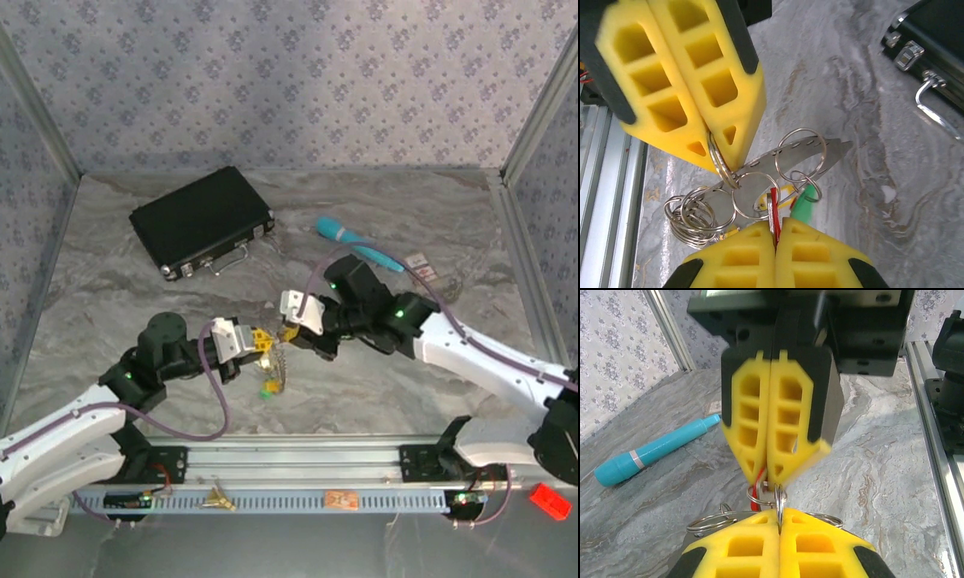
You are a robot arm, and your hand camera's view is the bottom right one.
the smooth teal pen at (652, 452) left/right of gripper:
left
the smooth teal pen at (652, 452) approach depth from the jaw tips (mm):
297
